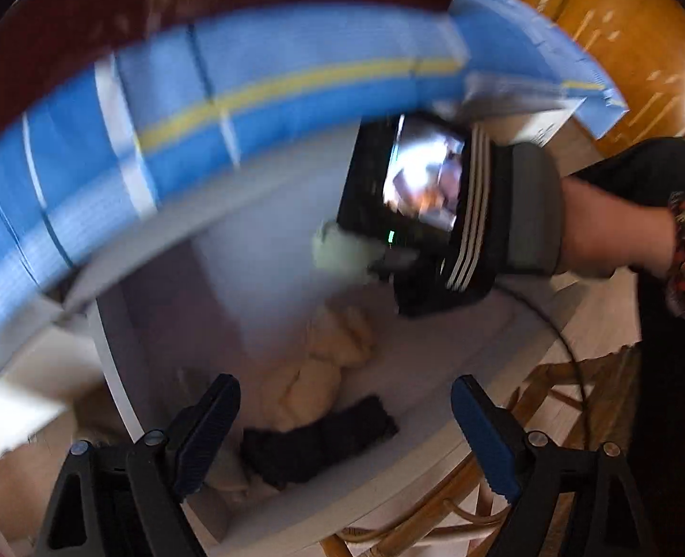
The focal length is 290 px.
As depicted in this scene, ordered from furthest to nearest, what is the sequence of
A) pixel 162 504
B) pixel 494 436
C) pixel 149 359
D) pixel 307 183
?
1. pixel 307 183
2. pixel 149 359
3. pixel 494 436
4. pixel 162 504

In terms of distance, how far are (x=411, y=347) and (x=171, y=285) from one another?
29.1 cm

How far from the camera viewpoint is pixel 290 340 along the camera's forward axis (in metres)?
0.308

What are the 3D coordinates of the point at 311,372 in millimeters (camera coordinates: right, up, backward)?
(-32, -95, -286)

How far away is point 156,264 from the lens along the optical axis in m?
0.307

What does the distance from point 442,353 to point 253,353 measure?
0.218 m

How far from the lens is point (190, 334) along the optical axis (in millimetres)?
291

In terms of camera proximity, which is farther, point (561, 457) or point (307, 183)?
point (307, 183)

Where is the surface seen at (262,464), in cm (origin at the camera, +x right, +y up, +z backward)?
(-7.8, -17.9, -23.4)

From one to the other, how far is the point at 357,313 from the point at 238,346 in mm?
135

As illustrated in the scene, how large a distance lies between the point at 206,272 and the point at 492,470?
33.0 cm

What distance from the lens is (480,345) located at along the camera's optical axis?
33.7 centimetres

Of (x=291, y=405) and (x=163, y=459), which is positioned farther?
(x=291, y=405)

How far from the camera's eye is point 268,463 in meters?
0.234

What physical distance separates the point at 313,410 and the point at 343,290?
0.137m

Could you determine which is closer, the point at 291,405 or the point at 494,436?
the point at 494,436

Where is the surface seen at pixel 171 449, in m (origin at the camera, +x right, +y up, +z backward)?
(-0.049, -0.048, -0.063)

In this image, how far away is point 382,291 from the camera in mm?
341

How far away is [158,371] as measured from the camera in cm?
26.7

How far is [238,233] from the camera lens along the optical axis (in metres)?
0.339

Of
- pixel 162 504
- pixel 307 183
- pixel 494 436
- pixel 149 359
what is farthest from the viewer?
pixel 307 183

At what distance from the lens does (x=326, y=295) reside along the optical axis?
1.083 ft

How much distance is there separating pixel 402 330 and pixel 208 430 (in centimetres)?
27.3
